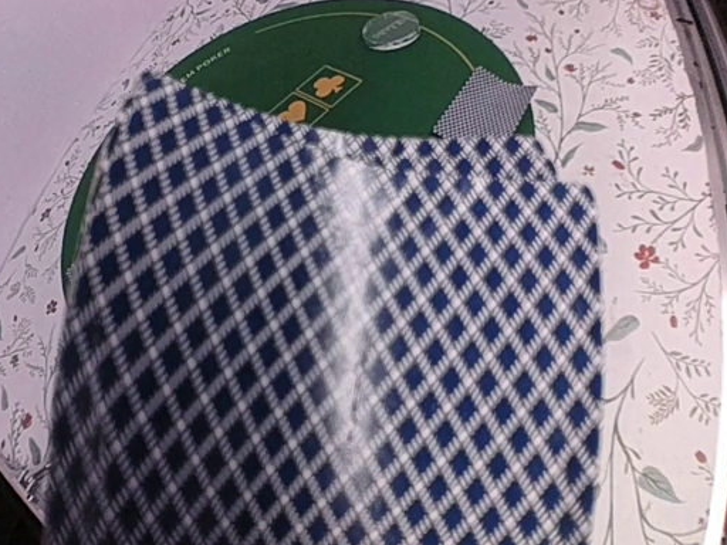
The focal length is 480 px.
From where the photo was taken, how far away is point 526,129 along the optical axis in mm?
363

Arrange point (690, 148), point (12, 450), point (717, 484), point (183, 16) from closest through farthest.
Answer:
point (717, 484) < point (690, 148) < point (12, 450) < point (183, 16)

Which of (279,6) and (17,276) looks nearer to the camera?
(17,276)

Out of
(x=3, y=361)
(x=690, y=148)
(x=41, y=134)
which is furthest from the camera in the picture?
(x=41, y=134)

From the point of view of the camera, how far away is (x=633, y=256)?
0.965 feet

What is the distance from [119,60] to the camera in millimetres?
593

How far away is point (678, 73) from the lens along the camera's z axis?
1.163 ft

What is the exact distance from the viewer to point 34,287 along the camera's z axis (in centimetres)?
43.5

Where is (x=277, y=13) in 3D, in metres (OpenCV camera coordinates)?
(-0.106, -0.328, 0.546)

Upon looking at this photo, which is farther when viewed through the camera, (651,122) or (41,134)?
(41,134)

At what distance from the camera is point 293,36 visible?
50.9 centimetres

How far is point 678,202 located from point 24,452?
22.71 inches

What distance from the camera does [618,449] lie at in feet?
0.799

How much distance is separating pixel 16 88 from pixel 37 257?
213 mm

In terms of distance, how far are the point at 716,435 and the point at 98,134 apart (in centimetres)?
68.4

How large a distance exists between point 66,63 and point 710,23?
2.523ft

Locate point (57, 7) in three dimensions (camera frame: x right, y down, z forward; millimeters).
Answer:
(-392, -343, 473)

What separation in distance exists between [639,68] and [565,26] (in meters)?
0.091

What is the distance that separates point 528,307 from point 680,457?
0.868 feet

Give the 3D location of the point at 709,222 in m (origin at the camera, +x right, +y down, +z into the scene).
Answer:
(0.250, -0.035, 0.288)

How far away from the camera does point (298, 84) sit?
0.459 m

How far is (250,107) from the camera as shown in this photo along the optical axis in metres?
0.462

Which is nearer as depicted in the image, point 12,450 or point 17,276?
point 12,450
